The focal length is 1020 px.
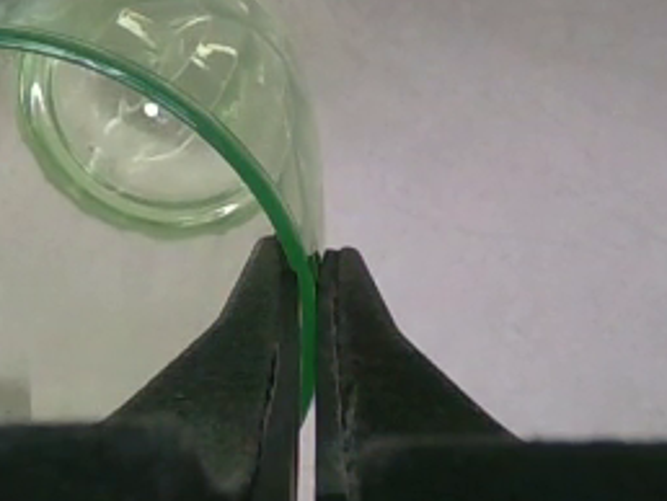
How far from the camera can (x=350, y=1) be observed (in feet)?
0.783

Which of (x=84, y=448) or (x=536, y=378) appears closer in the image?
(x=84, y=448)

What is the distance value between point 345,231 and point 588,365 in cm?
7.6

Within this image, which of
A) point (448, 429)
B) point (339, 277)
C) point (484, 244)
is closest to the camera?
point (448, 429)

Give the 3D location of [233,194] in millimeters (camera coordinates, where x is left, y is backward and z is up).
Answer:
(21, -218, 12)

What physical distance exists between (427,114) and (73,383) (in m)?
0.109

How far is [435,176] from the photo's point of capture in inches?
10.07

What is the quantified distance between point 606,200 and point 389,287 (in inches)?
2.36

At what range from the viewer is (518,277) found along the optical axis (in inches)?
10.51

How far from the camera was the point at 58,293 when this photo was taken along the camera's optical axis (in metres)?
0.205

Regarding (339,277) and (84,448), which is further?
(339,277)

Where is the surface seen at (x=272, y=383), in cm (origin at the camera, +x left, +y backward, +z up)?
(0.6, -9.5, -1.2)

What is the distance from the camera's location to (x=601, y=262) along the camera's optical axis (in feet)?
0.873

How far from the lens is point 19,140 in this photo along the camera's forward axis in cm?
19.8

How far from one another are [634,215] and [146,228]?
12.4 centimetres

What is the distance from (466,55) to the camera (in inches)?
9.63

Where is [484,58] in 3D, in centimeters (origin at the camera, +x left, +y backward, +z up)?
(-3.7, -24.5, 4.7)

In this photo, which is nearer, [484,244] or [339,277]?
[339,277]

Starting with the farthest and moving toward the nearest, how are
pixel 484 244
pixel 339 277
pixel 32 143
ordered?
pixel 484 244 > pixel 32 143 > pixel 339 277

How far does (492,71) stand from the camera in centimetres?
24.6

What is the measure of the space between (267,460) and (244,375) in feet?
0.069

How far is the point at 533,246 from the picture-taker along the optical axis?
0.866 feet

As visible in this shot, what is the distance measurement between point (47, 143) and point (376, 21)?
0.084 metres
